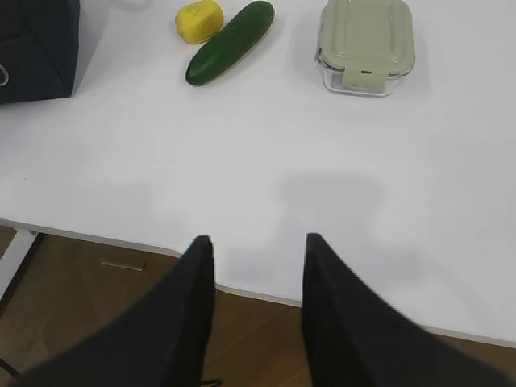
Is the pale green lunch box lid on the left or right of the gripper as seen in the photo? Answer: Right.
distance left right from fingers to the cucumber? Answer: 0.8 cm to the left.
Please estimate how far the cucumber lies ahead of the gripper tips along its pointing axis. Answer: 42.1 cm.
